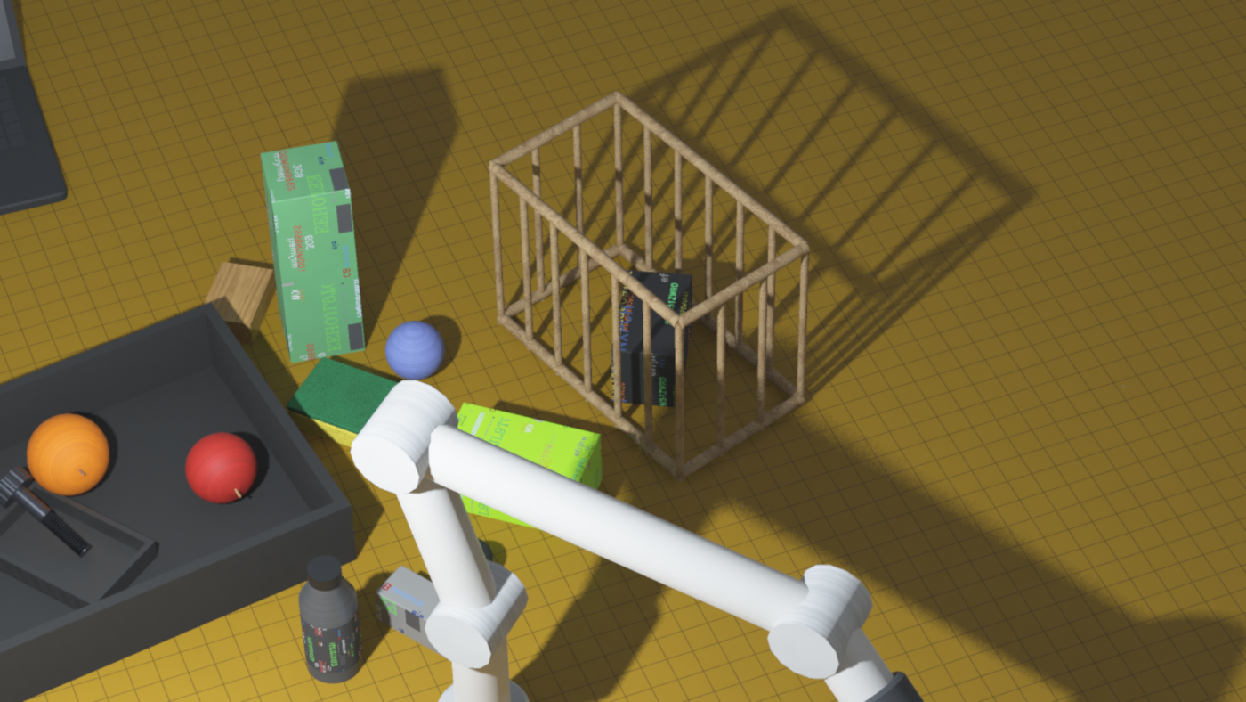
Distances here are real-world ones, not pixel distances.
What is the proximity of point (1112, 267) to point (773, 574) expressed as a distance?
785 mm

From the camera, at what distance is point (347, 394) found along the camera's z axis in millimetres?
3350

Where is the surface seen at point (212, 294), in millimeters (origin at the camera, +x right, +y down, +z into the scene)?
(-401, -55, 3446)

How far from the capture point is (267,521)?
3273 mm

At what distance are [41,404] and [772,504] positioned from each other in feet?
2.28

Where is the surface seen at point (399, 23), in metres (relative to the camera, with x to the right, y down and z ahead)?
(-0.239, -0.349, 3.768)

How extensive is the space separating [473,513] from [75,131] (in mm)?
683

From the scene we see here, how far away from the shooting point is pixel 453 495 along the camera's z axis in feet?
9.49

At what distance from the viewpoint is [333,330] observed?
11.154 feet

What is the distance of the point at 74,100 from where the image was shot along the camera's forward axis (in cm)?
369.0

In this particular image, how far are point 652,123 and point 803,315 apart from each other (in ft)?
0.77

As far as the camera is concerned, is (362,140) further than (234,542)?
Yes

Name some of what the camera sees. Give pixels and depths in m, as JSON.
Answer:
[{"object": "bottle", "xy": [330, 623], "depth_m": 3.082}, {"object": "ball", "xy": [415, 350], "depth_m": 3.361}]

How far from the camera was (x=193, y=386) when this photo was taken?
339.6cm

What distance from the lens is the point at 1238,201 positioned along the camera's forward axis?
355.9 centimetres

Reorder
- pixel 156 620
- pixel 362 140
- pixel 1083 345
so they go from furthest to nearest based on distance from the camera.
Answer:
pixel 362 140 → pixel 1083 345 → pixel 156 620

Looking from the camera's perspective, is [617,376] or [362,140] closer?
[617,376]

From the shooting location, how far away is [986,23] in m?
3.75
